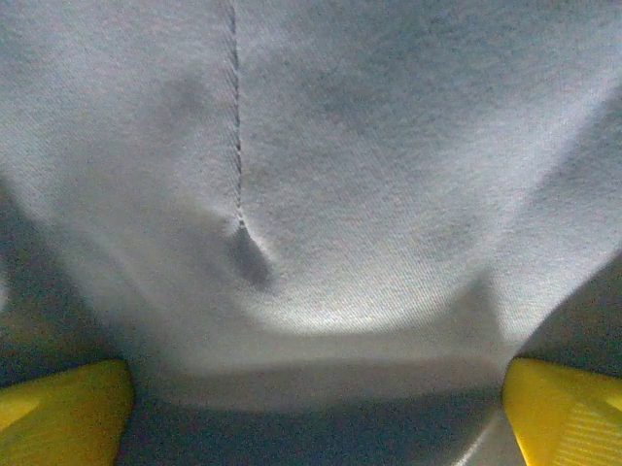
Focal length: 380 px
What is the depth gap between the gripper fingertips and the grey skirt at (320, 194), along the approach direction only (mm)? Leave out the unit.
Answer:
7
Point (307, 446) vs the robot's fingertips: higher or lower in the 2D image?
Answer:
lower
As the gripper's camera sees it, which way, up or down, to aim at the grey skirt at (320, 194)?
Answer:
up
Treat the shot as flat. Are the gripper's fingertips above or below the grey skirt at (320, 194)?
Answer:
below
